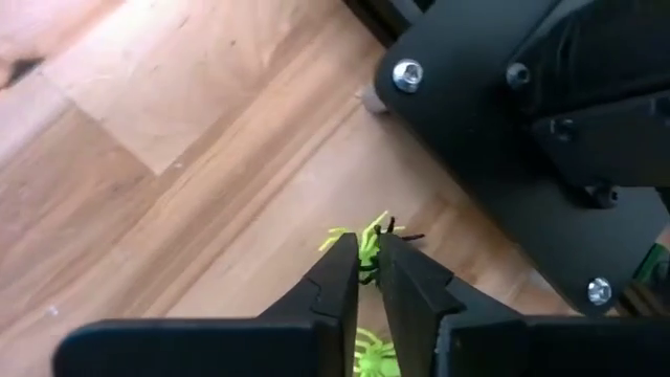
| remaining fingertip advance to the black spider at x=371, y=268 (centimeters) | 0.9 |
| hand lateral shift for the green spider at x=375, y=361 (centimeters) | right: 0.2 |
